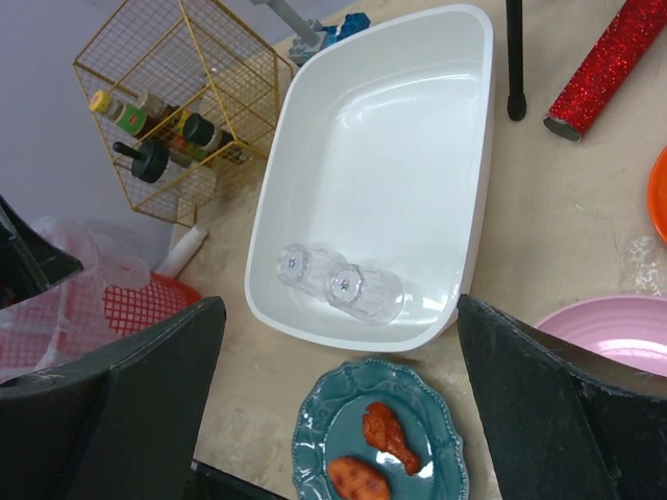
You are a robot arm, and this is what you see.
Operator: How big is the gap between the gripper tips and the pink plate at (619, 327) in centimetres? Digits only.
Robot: 28.0
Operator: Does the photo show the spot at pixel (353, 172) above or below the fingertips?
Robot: above
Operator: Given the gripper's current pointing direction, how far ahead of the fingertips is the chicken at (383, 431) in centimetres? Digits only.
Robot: 3.9
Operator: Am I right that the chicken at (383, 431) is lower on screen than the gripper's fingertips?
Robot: yes
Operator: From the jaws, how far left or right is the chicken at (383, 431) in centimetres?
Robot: 4.1 to the right
